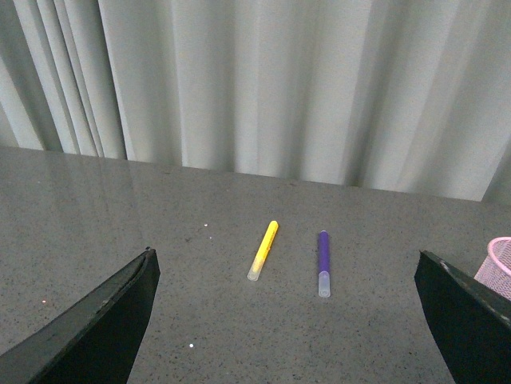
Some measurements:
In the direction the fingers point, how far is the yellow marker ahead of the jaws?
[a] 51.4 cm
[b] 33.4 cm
b
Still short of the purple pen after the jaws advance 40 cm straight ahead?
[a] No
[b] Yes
a
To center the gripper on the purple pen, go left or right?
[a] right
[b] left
a
